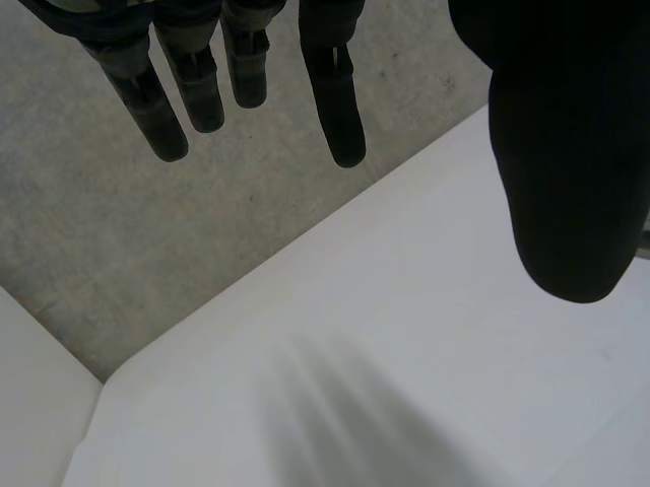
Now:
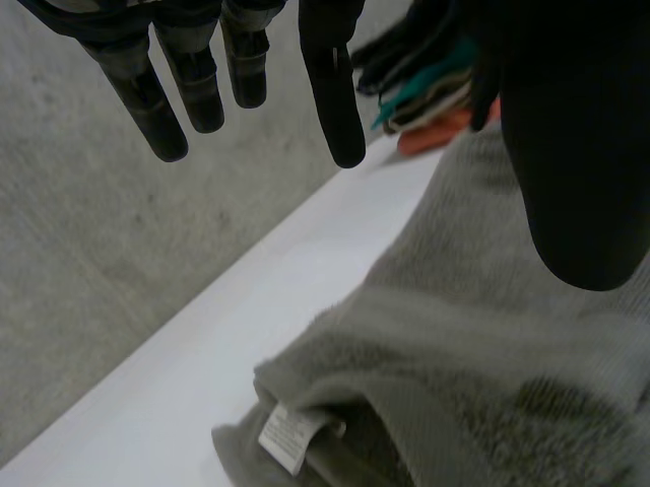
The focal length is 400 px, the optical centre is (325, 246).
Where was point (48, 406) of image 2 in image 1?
[305, 217]
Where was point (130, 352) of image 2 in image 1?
[362, 189]
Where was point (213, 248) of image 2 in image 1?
[437, 111]
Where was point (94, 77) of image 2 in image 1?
out of view
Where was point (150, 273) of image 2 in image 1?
[385, 125]
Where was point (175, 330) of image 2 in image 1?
[408, 173]
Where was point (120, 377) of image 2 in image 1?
[363, 203]
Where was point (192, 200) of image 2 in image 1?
[427, 62]
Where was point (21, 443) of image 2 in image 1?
[289, 239]
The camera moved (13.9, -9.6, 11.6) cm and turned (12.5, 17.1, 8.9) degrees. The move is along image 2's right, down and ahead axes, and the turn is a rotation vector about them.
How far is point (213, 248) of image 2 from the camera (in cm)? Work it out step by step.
In image 1: (437, 111)
Lens distortion: small
With the camera's turn undone = (437, 111) rotated by (-12.5, -17.1, -8.9) degrees = (299, 200)
Shift in x = 299 - 213 = 86 px
Pixels from centre = 299 - 325 = -26 px
Depth = (focal length · move right - pixels from centre · move ahead) / shift = (400 · 13.9 - (-26) · 11.6) / 86 = (5560 - (-301.6)) / 86 = 5861.6 / 86 = 68.2 cm
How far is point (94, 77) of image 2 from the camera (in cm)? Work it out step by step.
In image 1: out of view, so can't triangulate
Depth ≈ 58.6 cm
